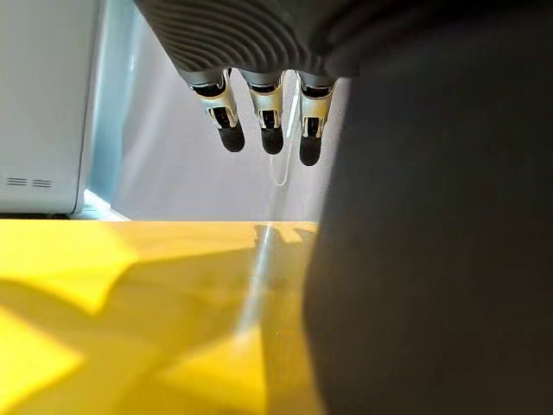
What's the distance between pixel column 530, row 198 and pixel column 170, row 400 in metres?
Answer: About 0.099 meters
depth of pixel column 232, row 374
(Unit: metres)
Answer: About 0.070 meters
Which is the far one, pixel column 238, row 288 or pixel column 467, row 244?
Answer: Pixel column 238, row 288
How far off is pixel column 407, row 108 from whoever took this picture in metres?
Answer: About 0.076 meters
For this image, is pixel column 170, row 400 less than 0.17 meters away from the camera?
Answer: Yes
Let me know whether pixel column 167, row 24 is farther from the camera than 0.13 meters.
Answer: No
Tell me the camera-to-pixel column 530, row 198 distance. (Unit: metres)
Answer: About 0.062 meters
